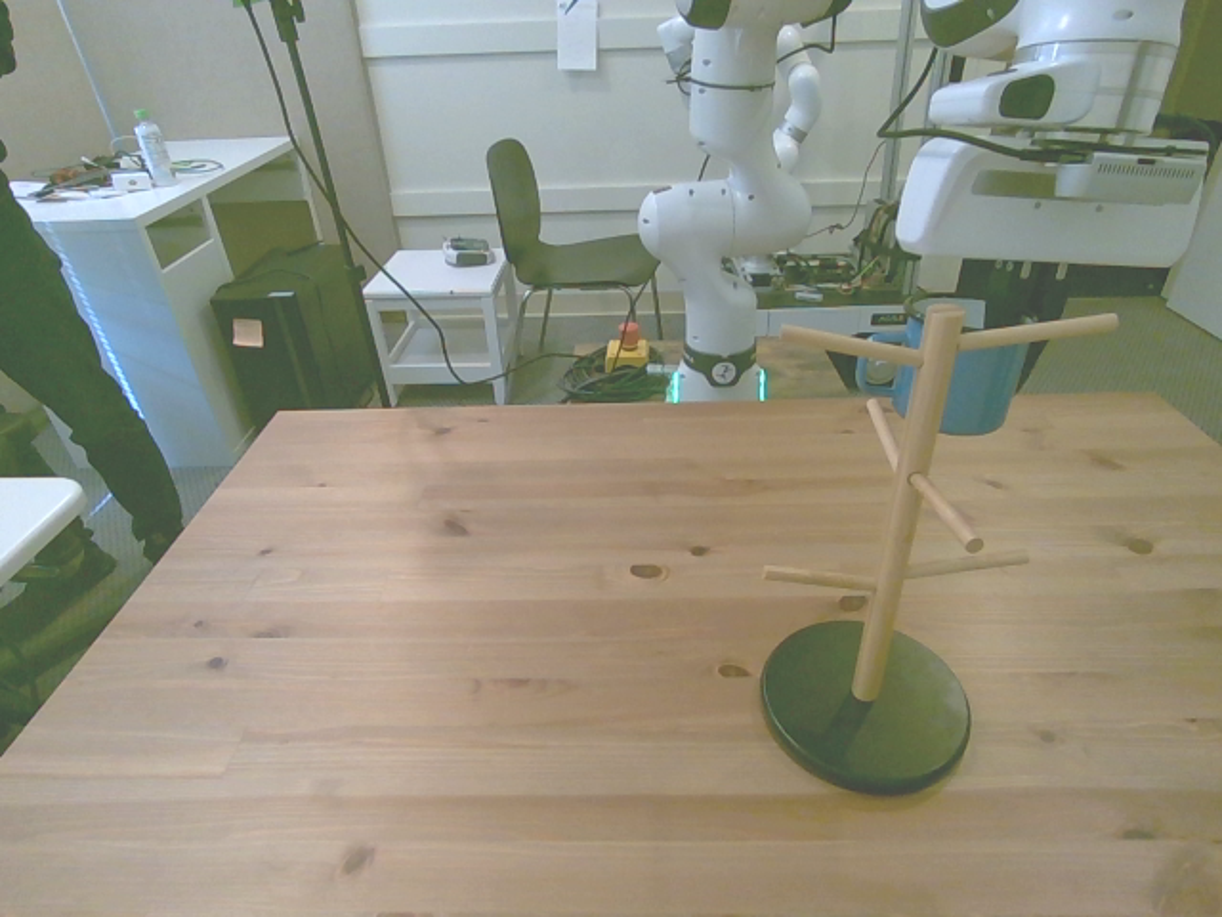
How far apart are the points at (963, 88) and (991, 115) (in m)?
0.031
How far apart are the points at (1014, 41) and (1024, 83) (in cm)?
10.9
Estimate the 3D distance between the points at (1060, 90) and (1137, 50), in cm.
4.2
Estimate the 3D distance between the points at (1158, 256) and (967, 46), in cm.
19.5
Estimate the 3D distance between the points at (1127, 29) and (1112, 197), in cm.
10.1
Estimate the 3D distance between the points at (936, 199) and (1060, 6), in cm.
12.6
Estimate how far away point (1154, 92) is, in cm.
44.0
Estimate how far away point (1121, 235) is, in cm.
49.7
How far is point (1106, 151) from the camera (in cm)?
46.0
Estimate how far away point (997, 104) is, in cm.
44.1
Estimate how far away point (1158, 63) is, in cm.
43.3
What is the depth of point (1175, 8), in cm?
42.7
